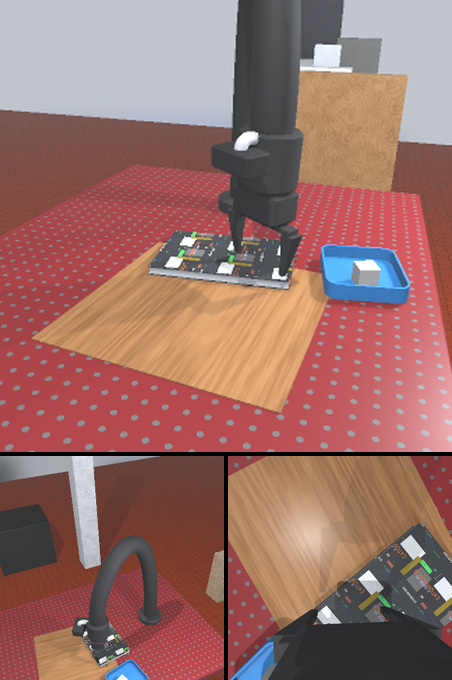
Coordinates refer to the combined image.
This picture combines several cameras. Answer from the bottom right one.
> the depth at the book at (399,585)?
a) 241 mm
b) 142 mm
b
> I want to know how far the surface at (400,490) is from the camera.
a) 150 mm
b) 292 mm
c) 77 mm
a
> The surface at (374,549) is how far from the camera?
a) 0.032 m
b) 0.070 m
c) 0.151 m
c
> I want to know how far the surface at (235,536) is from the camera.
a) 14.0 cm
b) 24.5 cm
a
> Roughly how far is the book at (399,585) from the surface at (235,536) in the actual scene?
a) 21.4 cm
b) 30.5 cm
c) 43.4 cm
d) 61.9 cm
a
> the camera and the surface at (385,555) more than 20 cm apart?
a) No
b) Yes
a
